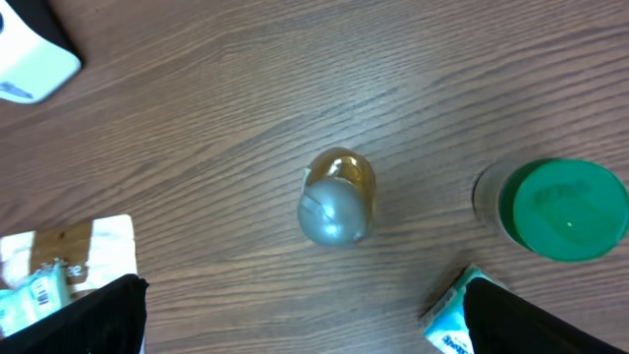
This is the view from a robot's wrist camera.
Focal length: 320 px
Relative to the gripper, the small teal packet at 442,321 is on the right.
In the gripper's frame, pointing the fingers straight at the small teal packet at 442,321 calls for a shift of 11 cm to the right and 15 cm down.
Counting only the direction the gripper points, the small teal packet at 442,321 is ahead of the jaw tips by 12 cm.
